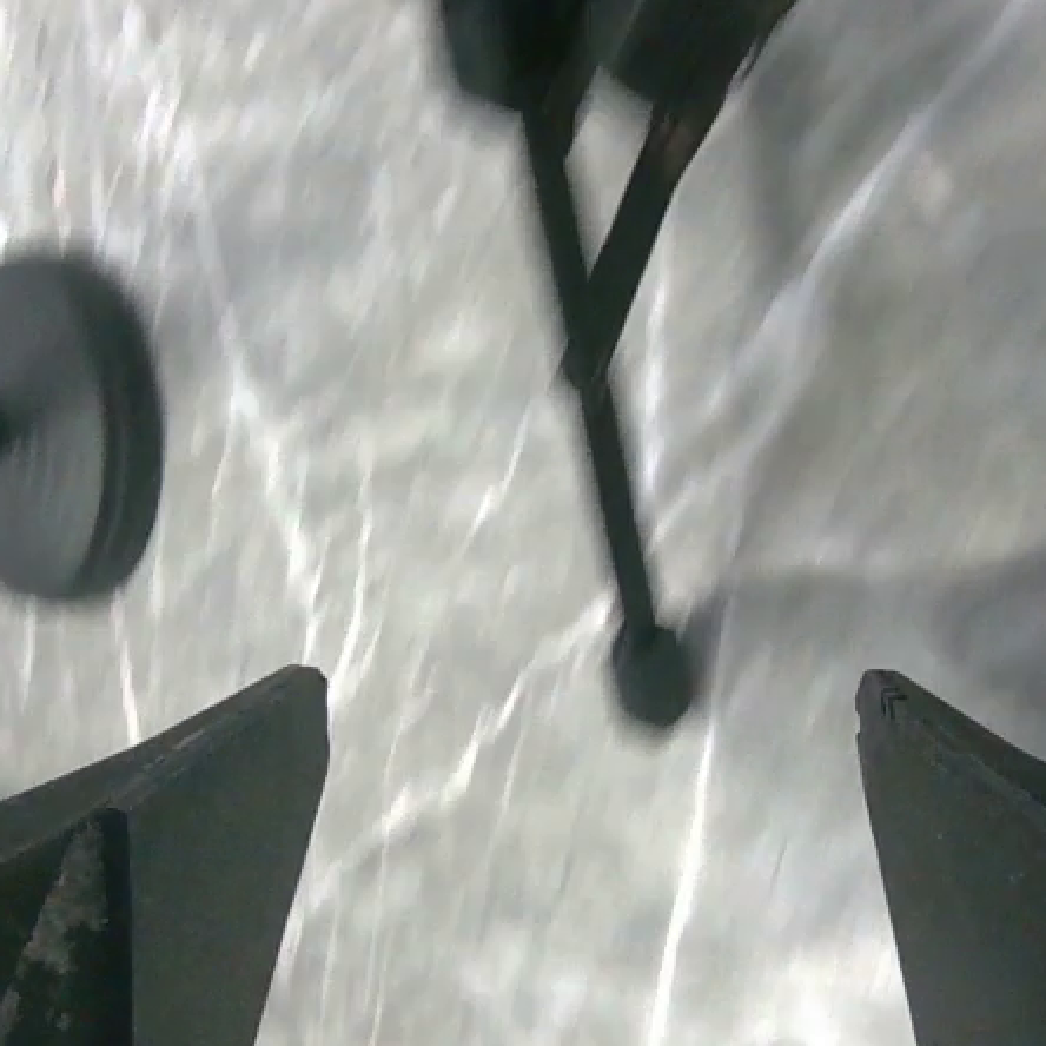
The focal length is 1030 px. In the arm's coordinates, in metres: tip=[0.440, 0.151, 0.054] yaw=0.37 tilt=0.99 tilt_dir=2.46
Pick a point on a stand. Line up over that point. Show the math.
Stand: at (43, 425)
Going straight down, the gripper lands at: (737, 655)
Gap right in the image: about -0.212 m
Gap up in the image: about 0.049 m
Image right, in the arm's axes = (cos(yaw), sin(yaw)) = (cos(0.37), sin(0.37)) = (0.932, 0.362)
Image up, in the arm's axes = (-sin(yaw), cos(yaw)) = (-0.362, 0.932)
Move = gap right * image right + gap up * image up = -0.212 * (0.932, 0.362) + 0.049 * (-0.362, 0.932) = (-0.215, -0.031) m
Goal = tip + move = (0.440, 0.151) + (-0.215, -0.031) = (0.225, 0.120) m
Length of the move = sqrt((-0.215)^2 + (-0.031)^2) = 0.217 m
Lined up to begin with (within 0.02 m)? 0.217 >= 0.02, so no
